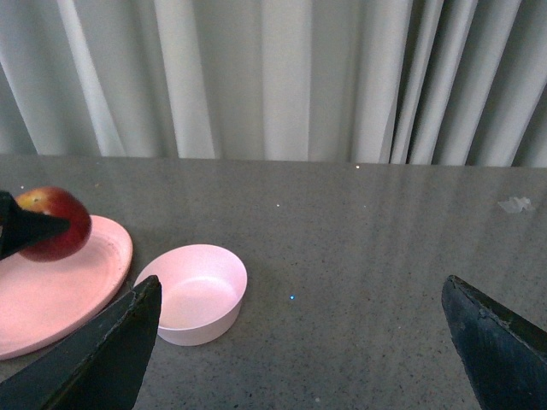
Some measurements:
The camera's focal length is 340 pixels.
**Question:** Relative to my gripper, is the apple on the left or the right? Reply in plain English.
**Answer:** Left, that's it.

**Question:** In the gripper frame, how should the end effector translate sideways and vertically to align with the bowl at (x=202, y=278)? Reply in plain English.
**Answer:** Go 3.9 inches to the left and 8.8 inches down.

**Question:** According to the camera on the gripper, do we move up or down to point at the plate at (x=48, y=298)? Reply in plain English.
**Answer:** Nudge it down.

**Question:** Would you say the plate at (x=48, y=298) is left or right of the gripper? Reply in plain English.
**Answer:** That's left.

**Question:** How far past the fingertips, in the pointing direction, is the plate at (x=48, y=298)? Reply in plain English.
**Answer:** 8.8 inches along the approach axis.

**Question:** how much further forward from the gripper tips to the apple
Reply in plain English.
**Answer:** 9.3 inches or so.

